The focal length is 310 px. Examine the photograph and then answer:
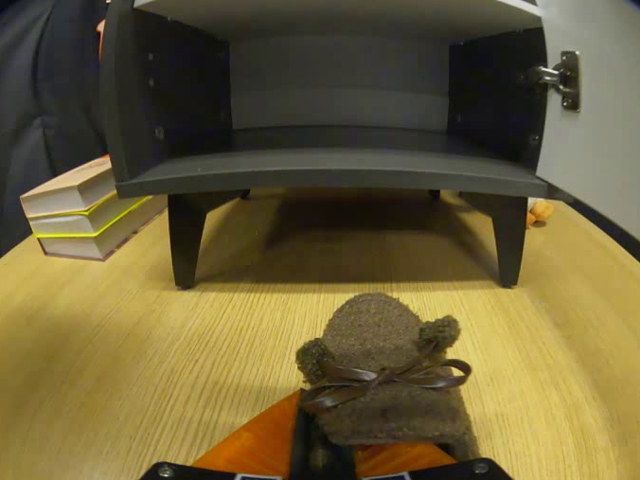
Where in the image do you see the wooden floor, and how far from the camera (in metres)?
(84,362), 0.168 metres

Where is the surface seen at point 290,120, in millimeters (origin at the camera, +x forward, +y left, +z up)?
(414, 42, 197)

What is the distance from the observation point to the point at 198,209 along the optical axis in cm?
23.8

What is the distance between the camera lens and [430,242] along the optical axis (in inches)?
13.17

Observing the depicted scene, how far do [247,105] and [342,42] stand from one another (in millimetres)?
168

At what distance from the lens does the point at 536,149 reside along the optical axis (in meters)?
0.207

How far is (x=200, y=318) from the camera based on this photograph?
0.222 m

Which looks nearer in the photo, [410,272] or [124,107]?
[124,107]

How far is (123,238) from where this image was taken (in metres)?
0.340

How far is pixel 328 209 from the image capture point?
42.2 centimetres

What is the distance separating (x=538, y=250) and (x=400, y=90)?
30.6 cm

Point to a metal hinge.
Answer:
(562, 80)

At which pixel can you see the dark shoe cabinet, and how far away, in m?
(335, 172), 0.184 m

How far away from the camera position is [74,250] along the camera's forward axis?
30.3cm

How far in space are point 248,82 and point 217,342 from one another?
0.378 m

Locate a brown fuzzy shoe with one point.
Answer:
[382, 362]

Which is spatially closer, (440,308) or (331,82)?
(440,308)

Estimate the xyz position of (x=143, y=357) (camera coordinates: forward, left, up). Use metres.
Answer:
(0.181, 0.127, -0.093)

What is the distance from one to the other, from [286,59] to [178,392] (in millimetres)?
441

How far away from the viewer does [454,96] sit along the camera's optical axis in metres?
0.362

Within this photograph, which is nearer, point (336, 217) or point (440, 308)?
point (440, 308)
